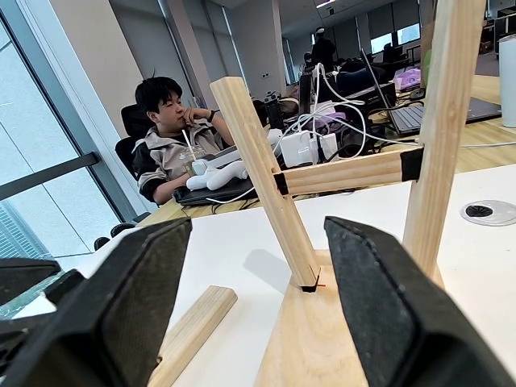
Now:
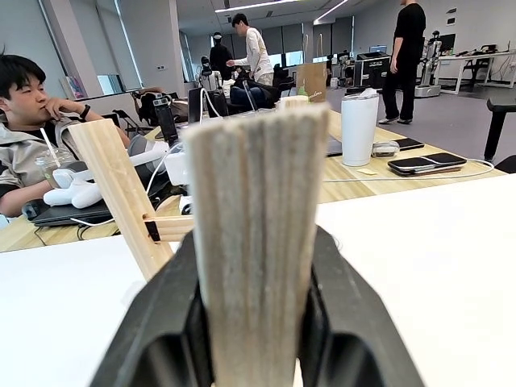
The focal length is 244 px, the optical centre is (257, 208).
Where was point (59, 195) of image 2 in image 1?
[197, 180]
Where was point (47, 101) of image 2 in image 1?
[184, 111]
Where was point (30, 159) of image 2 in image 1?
[174, 158]
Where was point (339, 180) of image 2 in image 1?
[501, 143]
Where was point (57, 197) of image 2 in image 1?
[196, 182]
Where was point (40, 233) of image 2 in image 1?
[185, 210]
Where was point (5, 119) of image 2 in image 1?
[156, 129]
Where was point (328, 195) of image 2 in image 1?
[486, 161]
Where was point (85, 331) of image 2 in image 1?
[226, 281]
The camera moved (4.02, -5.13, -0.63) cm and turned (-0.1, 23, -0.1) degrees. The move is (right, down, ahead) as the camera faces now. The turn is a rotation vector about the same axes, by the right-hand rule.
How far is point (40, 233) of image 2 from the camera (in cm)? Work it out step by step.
Match in image 1: (185, 210)
Lens distortion: small
Without the rotation = (185, 210) rotated by (0.1, -23, 0.1) degrees = (56, 210)
Shift in y = 210 − 233 = -23 px
Pixels from centre = 210 − 208 = 2 px
Depth = (focal length × move down − pixels from centre × move ahead) / shift = (244 × (-5.13) − 2 × (-0.63)) / (-23) = (-1251.72 − (-1.26)) / (-23) = -1250.46 / (-23) = 54.4 cm
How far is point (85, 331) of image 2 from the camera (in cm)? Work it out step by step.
Match in image 1: (226, 281)
Lens distortion: small
Without the rotation = (226, 281) rotated by (0.1, -23, 0.1) degrees = (115, 291)
Shift in y = 291 − 331 = -40 px
Pixels from centre = 291 − 208 = 83 px
Depth = (focal length × move down − pixels from centre × move ahead) / shift = (244 × (-5.13) − 83 × (-0.63)) / (-40) = (-1251.72 − (-52.29)) / (-40) = -1199.43 / (-40) = 30.0 cm
